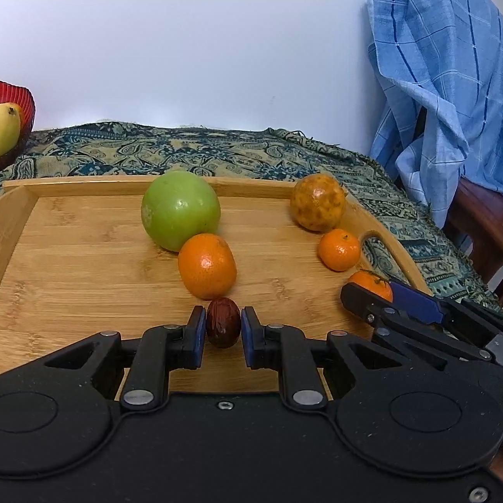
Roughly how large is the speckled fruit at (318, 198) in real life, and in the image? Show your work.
Real span ≈ 5.3 cm
Endpoints: (311, 230), (325, 174)
Span in the image = √((325 − 311)² + (230 − 174)²) = 58 px
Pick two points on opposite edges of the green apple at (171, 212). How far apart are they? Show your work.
Real span ≈ 5.6 cm
Endpoints: (144, 226), (213, 191)
Span in the image = √((213 − 144)² + (226 − 191)²) = 77 px
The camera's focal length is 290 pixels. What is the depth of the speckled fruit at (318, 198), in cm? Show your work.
Distance = focal length × real span ÷ span in the image = 290 × 5.3 ÷ 58 = 26.5 cm
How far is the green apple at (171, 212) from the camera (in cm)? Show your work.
Distance = focal length × real span ÷ span in the image = 290 × 5.6 ÷ 77 = 21.1 cm
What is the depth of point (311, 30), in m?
0.47
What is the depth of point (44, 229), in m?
0.22
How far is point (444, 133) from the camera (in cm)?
42.7
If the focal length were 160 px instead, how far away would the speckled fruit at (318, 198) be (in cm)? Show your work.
Distance = focal length × real span ÷ span in the image = 160 × 5.3 ÷ 58 = 14.6 cm
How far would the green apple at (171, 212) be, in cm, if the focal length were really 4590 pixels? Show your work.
Distance = focal length × real span ÷ span in the image = 4590 × 5.6 ÷ 77 = 333.8 cm
